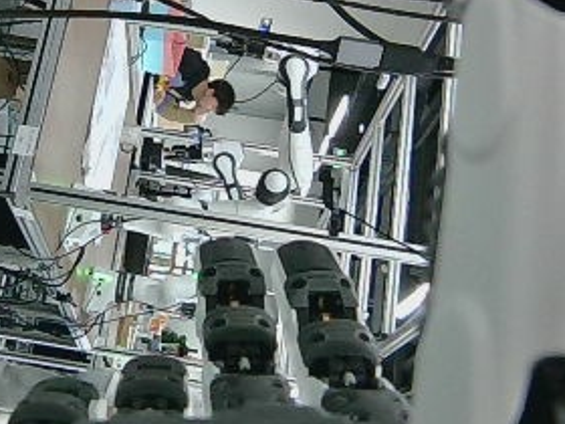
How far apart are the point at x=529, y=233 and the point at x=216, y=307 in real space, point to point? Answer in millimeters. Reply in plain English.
The actual distance between the point at x=529, y=233 and the point at x=216, y=307 is close to 146 millimeters.
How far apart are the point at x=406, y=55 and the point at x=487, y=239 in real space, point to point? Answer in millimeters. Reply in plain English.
The actual distance between the point at x=406, y=55 and the point at x=487, y=239 is close to 486 millimeters.
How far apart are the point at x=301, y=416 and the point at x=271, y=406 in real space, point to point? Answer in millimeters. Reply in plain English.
The actual distance between the point at x=301, y=416 and the point at x=271, y=406 is close to 4 millimeters.
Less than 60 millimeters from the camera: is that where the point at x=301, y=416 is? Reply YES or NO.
NO
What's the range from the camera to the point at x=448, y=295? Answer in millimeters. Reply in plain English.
The depth of the point at x=448, y=295 is 79 millimeters.
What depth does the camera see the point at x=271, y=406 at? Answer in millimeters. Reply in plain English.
From the lens, the point at x=271, y=406 is about 107 millimeters away.
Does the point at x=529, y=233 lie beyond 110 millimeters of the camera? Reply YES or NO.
NO
